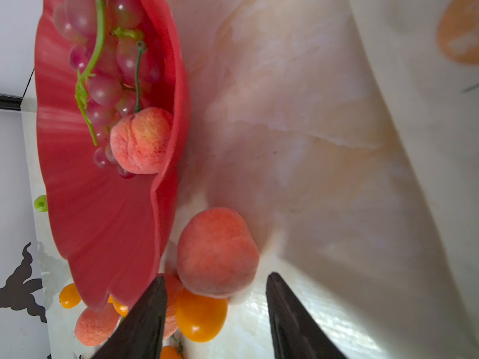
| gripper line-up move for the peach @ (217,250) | 0.1 cm to the right, 1.6 cm up |
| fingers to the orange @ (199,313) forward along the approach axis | 0.5 cm |
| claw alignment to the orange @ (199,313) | 0.8 cm to the left, 3.0 cm down |
